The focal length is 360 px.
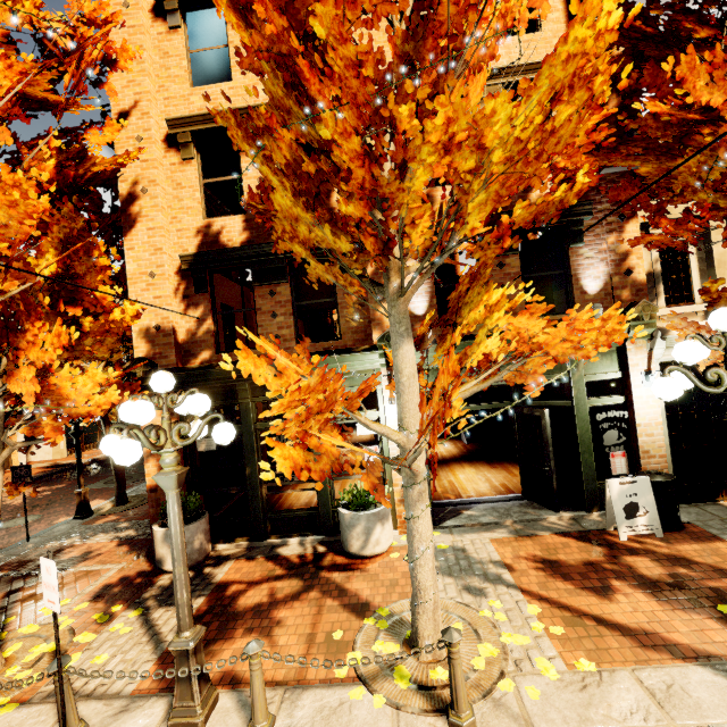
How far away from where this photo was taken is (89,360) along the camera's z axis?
402 inches

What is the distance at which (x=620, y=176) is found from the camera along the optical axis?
749 centimetres

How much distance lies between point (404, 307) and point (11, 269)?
4405 mm

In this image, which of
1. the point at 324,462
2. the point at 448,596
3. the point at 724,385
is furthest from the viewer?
the point at 448,596

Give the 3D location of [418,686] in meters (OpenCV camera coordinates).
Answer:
(0.60, 3.50, 3.94)

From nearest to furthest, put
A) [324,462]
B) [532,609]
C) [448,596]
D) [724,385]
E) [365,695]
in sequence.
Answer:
[324,462]
[724,385]
[365,695]
[532,609]
[448,596]

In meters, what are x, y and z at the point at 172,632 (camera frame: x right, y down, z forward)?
(-2.78, 3.91, 5.29)

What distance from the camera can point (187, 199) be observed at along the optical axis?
811 cm

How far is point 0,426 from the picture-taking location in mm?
5312

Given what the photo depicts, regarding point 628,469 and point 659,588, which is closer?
point 659,588

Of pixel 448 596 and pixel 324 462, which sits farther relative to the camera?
pixel 448 596

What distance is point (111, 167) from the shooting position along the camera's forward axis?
23.0 ft

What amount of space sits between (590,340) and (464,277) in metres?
2.23

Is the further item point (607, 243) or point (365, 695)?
point (607, 243)

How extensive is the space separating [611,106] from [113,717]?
12.4 m

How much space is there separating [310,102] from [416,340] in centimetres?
348

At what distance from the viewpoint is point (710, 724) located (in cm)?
325

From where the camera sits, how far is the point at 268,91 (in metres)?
3.87

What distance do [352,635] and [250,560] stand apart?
10.4 feet

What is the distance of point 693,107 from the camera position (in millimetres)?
4059

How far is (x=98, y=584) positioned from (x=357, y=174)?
8.54 meters

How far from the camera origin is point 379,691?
12.9 feet

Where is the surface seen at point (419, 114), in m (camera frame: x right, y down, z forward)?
(0.56, -2.49, 3.62)
